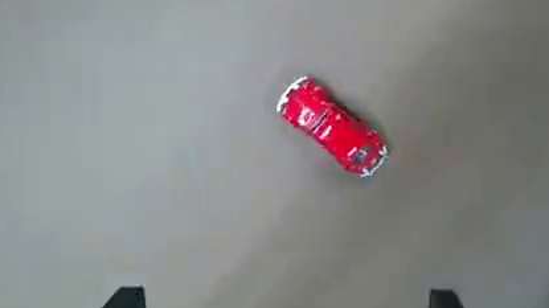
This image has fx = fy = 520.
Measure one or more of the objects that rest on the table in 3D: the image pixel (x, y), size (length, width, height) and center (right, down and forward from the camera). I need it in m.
red toy car: [307, 106]; [0.115, 0.045, 0.031]; [0.058, -0.026, 0.492] m

